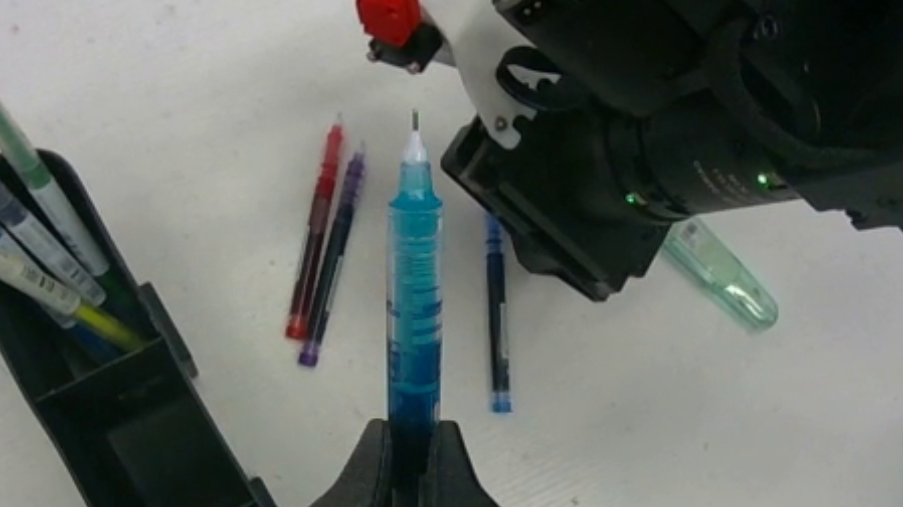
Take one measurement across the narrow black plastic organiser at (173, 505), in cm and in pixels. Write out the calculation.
Actual span ≈ 5.8 cm
Edges: (37, 415), (178, 334)
Span in the image = √((178 - 37)² + (415 - 334)²) = 163 px
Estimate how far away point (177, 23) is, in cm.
40.5
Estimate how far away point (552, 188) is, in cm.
31.6
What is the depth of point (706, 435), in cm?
44.4
